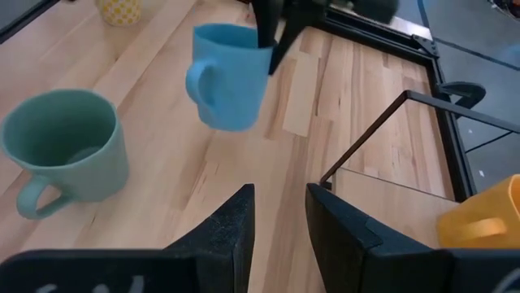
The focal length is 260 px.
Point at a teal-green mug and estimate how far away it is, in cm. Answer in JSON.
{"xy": [62, 148], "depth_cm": 28.8}
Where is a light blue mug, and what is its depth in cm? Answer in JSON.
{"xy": [229, 75], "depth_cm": 25.8}
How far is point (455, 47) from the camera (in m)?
2.53
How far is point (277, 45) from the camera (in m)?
0.26
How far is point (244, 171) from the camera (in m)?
0.35
